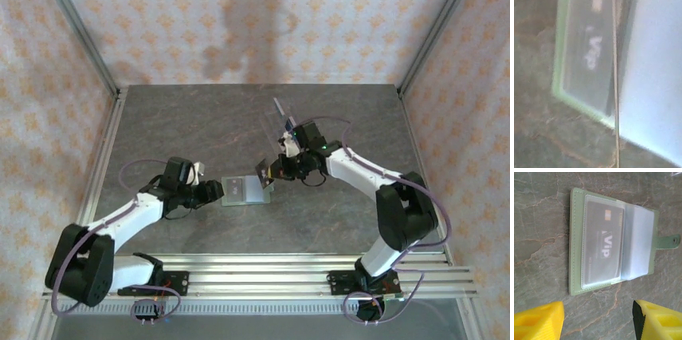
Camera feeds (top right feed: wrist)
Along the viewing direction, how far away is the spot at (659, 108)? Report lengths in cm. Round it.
19 cm
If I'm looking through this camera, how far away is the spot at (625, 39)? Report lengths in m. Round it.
0.20 m
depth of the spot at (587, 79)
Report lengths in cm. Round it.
24 cm
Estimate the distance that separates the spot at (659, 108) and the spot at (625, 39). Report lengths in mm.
48 mm
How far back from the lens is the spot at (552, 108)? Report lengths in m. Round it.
0.29 m
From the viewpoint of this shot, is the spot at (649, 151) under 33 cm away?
Yes
